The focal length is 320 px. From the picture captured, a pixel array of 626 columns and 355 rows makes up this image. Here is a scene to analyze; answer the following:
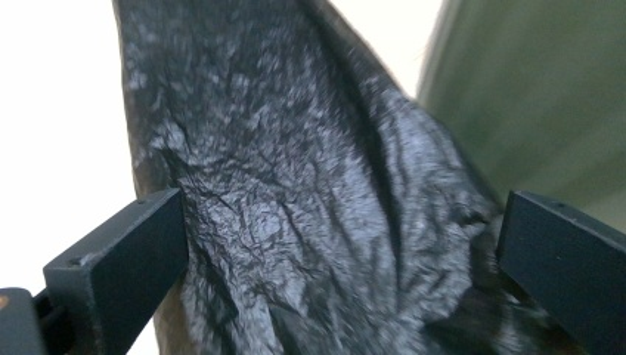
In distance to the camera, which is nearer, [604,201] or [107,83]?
[604,201]

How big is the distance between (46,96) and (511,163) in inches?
8.53

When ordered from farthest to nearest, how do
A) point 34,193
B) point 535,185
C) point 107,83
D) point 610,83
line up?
point 107,83
point 34,193
point 535,185
point 610,83

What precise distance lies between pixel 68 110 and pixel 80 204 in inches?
2.29

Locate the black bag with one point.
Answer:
(296, 206)

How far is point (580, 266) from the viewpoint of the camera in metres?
0.07

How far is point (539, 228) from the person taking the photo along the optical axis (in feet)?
0.24

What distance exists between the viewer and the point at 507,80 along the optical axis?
0.322 ft

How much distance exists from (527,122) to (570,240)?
0.04m

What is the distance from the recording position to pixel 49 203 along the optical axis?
136 mm

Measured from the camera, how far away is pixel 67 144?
0.15m

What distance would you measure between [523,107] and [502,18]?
0.087 ft

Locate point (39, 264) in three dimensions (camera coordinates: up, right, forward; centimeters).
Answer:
(-3.4, -10.7, 12.4)

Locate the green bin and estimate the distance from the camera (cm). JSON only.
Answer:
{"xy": [532, 95], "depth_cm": 9.2}

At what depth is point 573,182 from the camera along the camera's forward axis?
8.9 cm

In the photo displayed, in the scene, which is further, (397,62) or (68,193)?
(397,62)

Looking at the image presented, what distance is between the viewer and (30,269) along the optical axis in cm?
12.3

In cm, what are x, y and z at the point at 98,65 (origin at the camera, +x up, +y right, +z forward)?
(6.3, -12.1, 17.9)

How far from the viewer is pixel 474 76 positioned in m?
0.11
